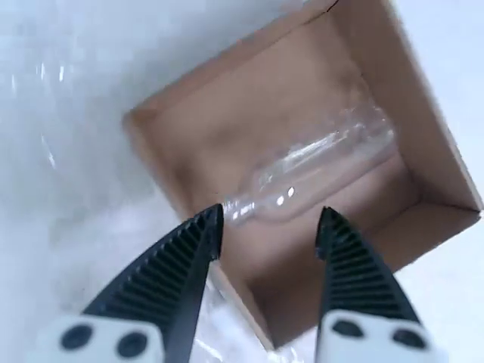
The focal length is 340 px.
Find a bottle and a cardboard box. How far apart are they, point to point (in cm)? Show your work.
Bottle: at (320, 166), depth: about 25.4 cm
Cardboard box: at (330, 56), depth: about 25.2 cm
Gap across the image: about 8.1 cm
Depth gap = 25.4 - 25.2 = 0.2 cm
Straight-line distance = sqrt(gap across the image^2 + depth gap^2) = sqrt(8.1^2 + 0.2^2) = 8.1 cm
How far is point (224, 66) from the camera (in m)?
0.228
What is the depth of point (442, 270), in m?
0.270
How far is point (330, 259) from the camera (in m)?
0.104
